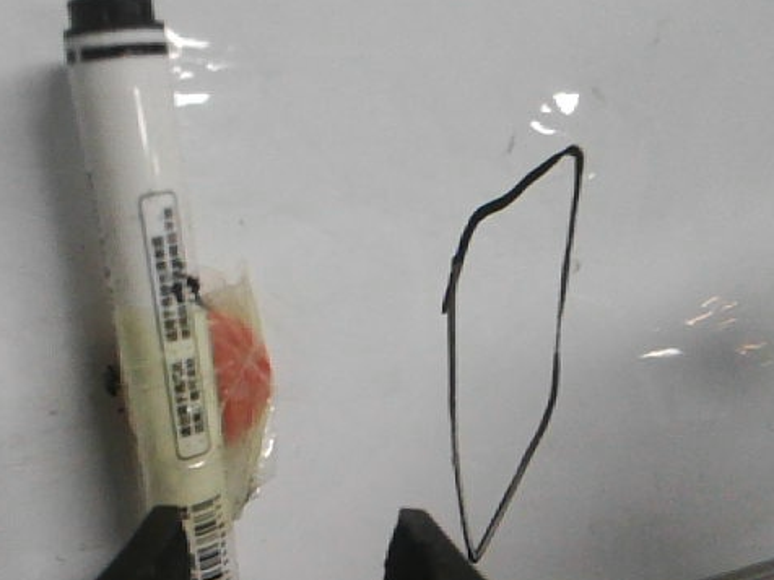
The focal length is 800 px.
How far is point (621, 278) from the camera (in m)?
0.205
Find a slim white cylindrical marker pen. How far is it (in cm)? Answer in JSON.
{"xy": [117, 57], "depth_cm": 11.8}
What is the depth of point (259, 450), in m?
0.157
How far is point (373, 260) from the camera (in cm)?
17.3
